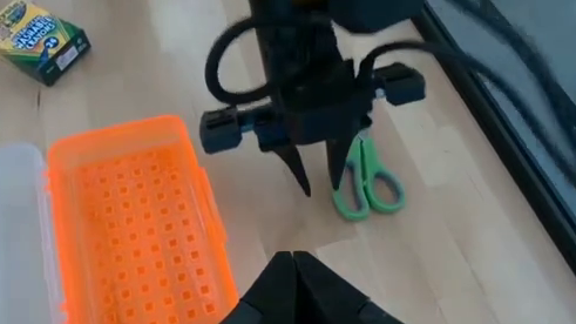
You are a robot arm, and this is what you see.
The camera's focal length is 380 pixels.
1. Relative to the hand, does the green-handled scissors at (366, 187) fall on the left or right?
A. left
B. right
B
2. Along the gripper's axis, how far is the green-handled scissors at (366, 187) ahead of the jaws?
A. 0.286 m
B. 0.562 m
A
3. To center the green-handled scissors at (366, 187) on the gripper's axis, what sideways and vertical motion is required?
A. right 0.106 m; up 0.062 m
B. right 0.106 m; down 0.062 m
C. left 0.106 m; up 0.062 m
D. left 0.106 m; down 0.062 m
B
